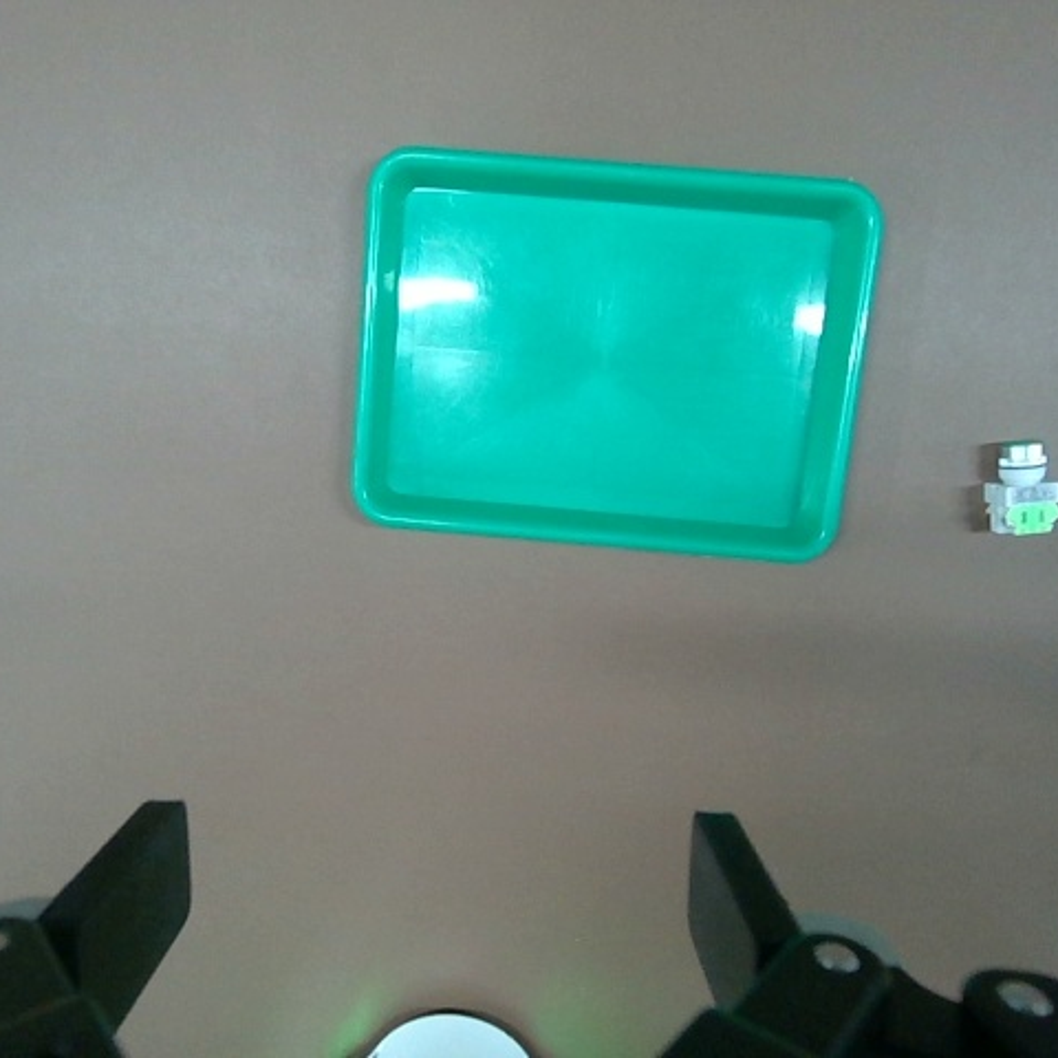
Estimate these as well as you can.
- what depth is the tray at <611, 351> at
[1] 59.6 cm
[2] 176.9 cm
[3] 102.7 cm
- 1
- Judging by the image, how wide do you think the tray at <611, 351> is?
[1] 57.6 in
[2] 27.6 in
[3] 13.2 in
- 3
